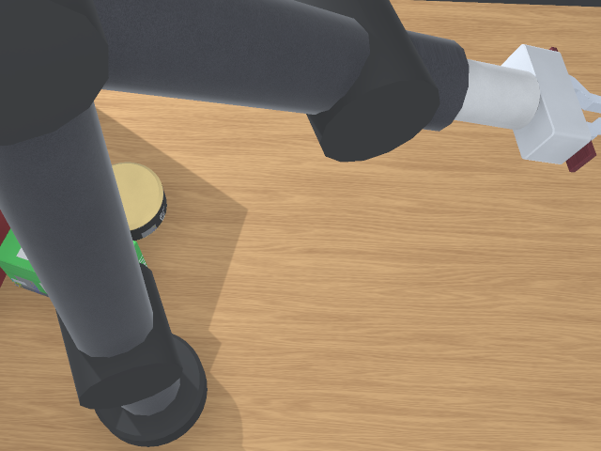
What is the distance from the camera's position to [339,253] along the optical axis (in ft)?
2.90

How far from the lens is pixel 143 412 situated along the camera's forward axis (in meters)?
0.76

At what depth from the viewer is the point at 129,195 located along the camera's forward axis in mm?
876

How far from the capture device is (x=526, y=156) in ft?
1.96

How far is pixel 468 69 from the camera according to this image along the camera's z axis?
54.4 cm

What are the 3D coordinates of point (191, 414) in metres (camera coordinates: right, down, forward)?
(-0.103, 0.179, 0.773)

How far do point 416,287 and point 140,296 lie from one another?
0.38 metres

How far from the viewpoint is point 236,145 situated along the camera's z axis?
0.94 meters

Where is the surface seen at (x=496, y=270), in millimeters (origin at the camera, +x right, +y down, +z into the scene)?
(209, 48, 873)

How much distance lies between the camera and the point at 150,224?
874mm

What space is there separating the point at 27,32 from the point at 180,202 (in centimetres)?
62.8

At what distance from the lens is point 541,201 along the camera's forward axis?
90.9 centimetres

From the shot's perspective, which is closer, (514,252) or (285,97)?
(285,97)

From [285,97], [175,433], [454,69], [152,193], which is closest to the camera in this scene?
[285,97]

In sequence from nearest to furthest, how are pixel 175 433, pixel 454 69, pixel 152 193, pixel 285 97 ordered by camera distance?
1. pixel 285 97
2. pixel 454 69
3. pixel 175 433
4. pixel 152 193

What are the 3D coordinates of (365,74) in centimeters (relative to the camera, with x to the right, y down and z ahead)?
(3.9, -9.0, 49.0)

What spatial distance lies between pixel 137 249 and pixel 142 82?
463mm

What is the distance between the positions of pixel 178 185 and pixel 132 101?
0.427 ft

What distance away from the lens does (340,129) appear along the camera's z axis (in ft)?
1.68

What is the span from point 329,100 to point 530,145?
0.604ft

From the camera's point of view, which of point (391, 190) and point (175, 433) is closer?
point (175, 433)

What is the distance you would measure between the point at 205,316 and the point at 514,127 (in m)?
0.40
